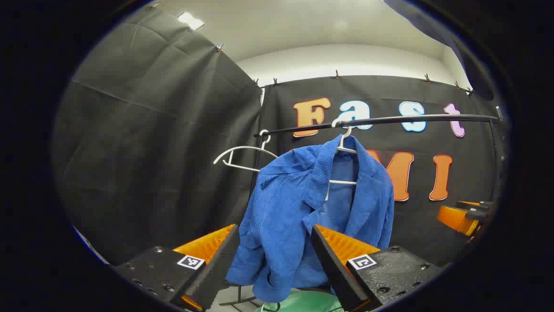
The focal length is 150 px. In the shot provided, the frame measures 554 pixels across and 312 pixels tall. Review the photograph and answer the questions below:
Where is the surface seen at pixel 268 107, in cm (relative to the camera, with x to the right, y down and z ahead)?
(-7.1, -45.6, 119.9)

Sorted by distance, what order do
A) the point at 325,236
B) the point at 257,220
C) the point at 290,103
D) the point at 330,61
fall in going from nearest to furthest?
the point at 325,236 < the point at 257,220 < the point at 290,103 < the point at 330,61

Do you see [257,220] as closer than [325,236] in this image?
No

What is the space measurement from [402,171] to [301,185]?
0.632m

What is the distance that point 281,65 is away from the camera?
1860mm

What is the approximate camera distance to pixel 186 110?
2.023 ft

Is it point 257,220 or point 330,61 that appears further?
point 330,61

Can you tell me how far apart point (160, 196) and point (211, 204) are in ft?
1.086

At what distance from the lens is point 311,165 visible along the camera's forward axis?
34.1 cm

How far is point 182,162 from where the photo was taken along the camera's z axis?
0.616 meters

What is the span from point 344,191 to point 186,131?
0.713 metres

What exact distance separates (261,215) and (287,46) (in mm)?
2584

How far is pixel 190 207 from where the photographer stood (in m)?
0.640

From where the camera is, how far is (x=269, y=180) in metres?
0.340

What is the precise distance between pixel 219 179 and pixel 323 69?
1772mm

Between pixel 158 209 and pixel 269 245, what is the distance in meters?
0.548

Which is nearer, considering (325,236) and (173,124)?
(325,236)

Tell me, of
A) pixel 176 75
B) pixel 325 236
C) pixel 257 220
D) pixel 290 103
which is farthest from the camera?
pixel 290 103

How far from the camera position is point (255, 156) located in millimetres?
1172

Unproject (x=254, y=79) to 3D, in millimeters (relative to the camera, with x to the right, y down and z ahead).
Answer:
(-214, -829, 1262)

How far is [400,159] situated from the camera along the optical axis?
594 mm

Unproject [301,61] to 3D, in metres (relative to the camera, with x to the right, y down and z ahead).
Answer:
(0.337, -1.498, 1.718)

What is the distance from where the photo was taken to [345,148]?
1.182 ft
